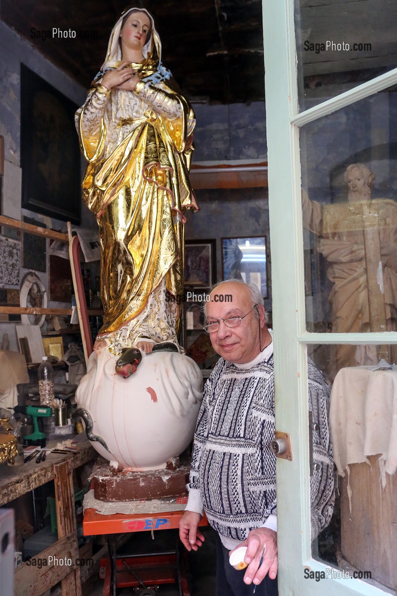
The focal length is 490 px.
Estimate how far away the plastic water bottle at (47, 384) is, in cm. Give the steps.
Endpoints: (44, 356), (47, 406)
Actual size ≈ 30.2 cm
Size in pixels = √((47 - 44)² + (406 - 356)²) = 50 px
Depth = focal length × actual size / size in pixels = 490 × 30.2 / 50 = 296.0 cm
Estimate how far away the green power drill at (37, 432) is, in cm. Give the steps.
Endpoints: (33, 405), (33, 445)
Actual size ≈ 22.0 cm
Size in pixels = 445 - 405 = 40 px
Depth = focal length × actual size / size in pixels = 490 × 22.0 / 40 = 269.5 cm
